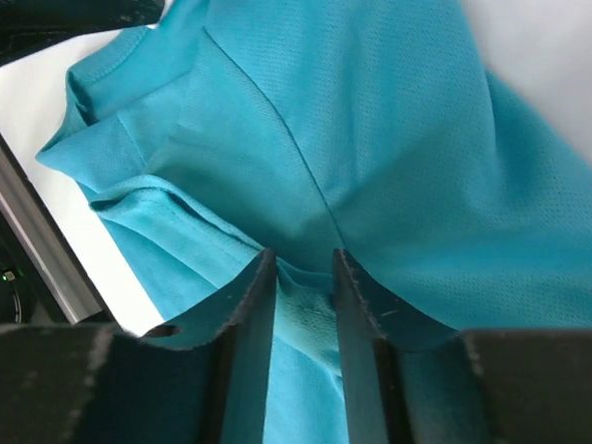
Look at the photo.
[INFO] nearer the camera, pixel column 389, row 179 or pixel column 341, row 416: pixel column 389, row 179
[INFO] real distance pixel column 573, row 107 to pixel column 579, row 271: 57 mm
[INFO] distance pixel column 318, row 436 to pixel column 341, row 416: 20 mm
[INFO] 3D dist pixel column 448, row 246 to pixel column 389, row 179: 33 mm
